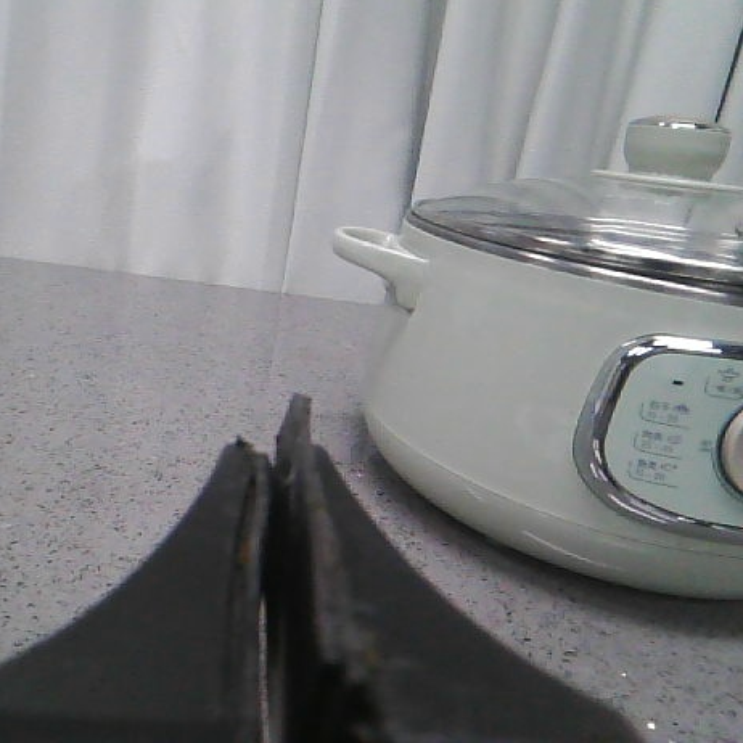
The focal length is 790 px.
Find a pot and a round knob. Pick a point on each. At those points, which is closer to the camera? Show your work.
Pot: pixel (573, 407), depth ≈ 30.3 cm
Round knob: pixel (676, 145), depth ≈ 36.5 cm
Compare the depths: 30.3 < 36.5
Answer: pot
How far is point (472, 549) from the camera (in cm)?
34.8
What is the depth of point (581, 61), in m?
0.750
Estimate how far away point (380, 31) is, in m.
0.727
